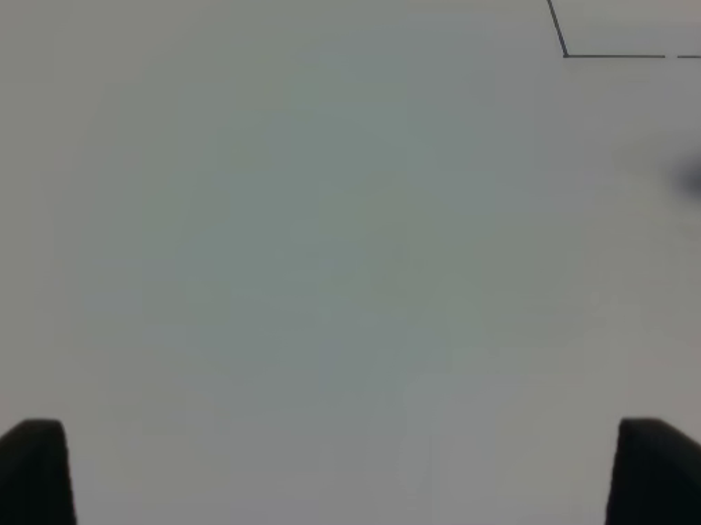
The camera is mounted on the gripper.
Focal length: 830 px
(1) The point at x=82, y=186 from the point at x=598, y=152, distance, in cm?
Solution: 26.8
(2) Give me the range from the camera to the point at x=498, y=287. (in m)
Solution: 0.394
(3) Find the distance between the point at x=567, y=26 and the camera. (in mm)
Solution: 506
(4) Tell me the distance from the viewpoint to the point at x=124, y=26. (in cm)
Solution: 48.3
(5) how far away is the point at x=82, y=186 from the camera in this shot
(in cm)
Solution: 41.3
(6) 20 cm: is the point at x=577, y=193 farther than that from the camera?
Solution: yes
